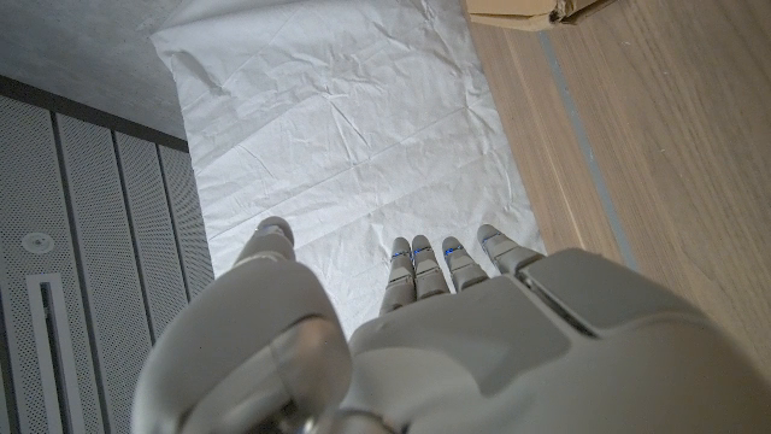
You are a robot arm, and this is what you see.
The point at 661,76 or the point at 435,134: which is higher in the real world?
The one that's higher is the point at 435,134.
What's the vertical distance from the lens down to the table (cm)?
The lens's height over the table is 16.8 cm.
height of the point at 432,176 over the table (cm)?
Relative to the table, the height of the point at 432,176 is 17.5 cm.
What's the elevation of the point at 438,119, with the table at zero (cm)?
Relative to the table, the height of the point at 438,119 is 12.4 cm.
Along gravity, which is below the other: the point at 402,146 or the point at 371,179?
The one that's lower is the point at 402,146.
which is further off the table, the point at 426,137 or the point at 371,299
The one that's higher is the point at 371,299.
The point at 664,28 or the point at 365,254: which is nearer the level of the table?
The one that's lower is the point at 664,28.
